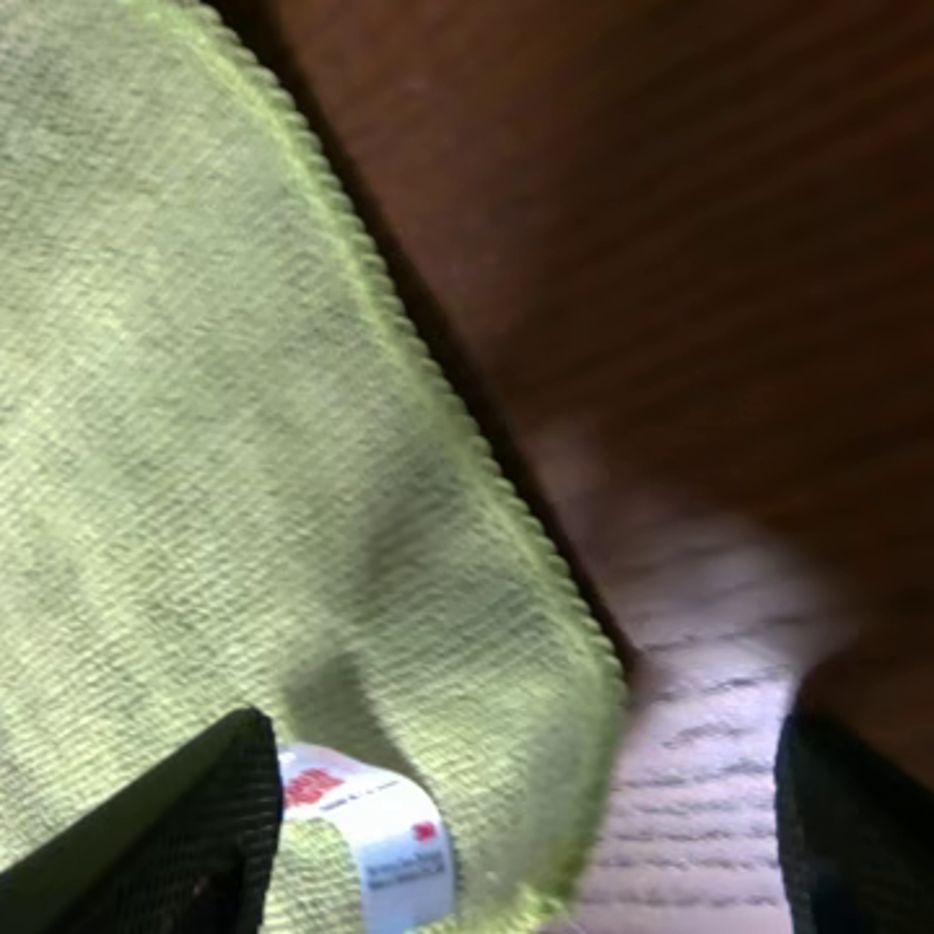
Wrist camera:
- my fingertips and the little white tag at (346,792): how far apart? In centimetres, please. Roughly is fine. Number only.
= 4
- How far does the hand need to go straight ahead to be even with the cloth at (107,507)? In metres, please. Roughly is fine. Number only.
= 0.04
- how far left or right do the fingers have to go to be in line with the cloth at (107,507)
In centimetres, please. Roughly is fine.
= left: 6
